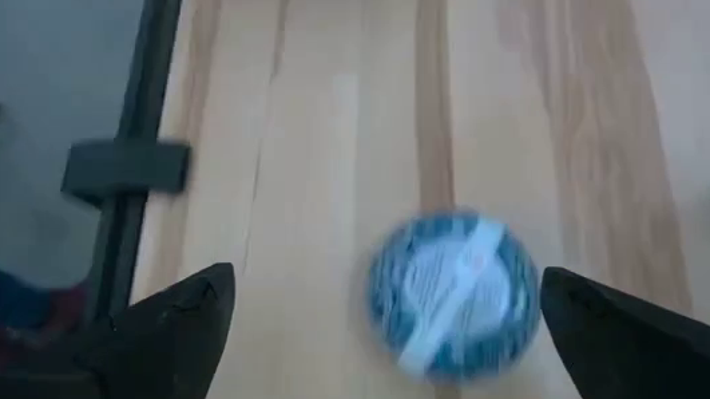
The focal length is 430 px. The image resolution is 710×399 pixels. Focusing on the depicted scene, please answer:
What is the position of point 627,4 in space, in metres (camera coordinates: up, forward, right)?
(0.093, 0.208, 0.130)

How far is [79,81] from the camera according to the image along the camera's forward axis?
1.321 metres

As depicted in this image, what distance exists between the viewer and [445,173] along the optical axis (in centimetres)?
19.2

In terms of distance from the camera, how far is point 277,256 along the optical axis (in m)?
0.188

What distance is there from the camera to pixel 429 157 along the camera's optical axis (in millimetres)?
195

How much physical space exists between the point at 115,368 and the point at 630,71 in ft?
0.740

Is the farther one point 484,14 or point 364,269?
point 484,14

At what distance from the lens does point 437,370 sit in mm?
146

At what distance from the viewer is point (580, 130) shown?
0.628 ft

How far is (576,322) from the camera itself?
0.091m

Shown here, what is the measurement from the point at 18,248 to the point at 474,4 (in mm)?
1377

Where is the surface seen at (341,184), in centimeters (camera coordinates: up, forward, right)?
(0.7, 19.5, -0.6)

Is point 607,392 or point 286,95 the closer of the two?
point 607,392

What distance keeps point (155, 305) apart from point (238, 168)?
131mm

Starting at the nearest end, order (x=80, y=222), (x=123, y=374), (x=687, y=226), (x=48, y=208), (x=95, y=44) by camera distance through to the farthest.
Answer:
1. (x=123, y=374)
2. (x=687, y=226)
3. (x=80, y=222)
4. (x=48, y=208)
5. (x=95, y=44)

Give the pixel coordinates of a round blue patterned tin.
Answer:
(453, 295)

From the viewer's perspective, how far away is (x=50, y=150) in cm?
125.1

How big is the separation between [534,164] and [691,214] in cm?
6.4
